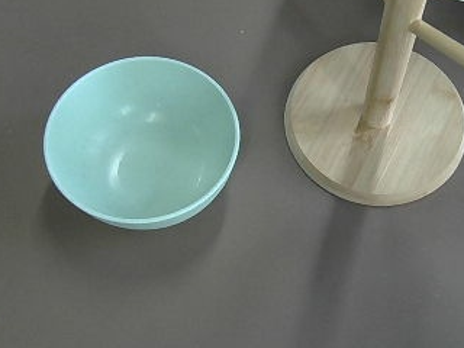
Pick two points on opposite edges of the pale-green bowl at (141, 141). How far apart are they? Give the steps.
Physical size: about 13.3 cm
Opposite edges: (44, 142), (238, 142)
Apparent size = 238 - 44 = 194 px
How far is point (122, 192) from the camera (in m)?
0.50
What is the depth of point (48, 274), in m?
0.48
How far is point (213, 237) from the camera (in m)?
0.51
